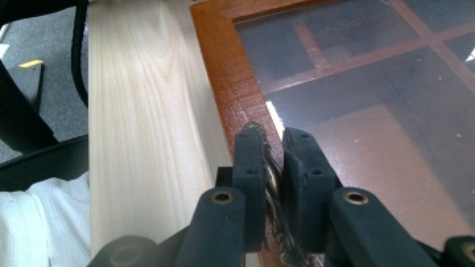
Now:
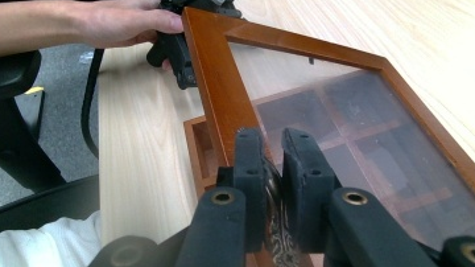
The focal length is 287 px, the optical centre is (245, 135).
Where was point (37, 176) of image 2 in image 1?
[25, 134]
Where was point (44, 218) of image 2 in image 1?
[31, 180]
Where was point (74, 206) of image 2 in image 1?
[65, 167]
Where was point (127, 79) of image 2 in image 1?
[123, 8]
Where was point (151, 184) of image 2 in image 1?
[153, 123]
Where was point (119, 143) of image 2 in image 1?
[113, 77]
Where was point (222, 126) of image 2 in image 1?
moved
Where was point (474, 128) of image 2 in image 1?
out of view
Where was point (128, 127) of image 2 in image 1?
[125, 59]
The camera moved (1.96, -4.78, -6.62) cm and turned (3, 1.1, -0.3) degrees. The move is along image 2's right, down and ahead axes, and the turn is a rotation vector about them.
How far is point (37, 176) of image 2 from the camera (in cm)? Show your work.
Match in image 1: (25, 134)
Lens distortion: small
With the camera's turn undone = (25, 134) rotated by (-3, -1.1, 0.3) degrees = (16, 148)
Parallax in y = 148 − 176 = -28 px
Pixels from centre = 148 − 135 = 13 px
Depth = (focal length × move down − pixels from centre × move ahead) ÷ parallax = (287 × (-4.78) − 13 × (-6.62)) ÷ (-28) = (-1371.86 − (-86.06)) ÷ (-28) = -1285.8 ÷ (-28) = 45.9 cm
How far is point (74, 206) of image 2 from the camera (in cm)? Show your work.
Match in image 1: (65, 167)
Lens distortion: small
With the camera's turn undone = (65, 167) rotated by (-3, -1.1, 0.3) degrees = (56, 182)
Parallax in y = 182 − 206 = -24 px
Pixels from centre = 182 − 135 = 47 px
Depth = (focal length × move down − pixels from centre × move ahead) ÷ parallax = (287 × (-4.78) − 47 × (-6.62)) ÷ (-24) = (-1371.86 − (-311.14)) ÷ (-24) = -1060.72 ÷ (-24) = 44.2 cm
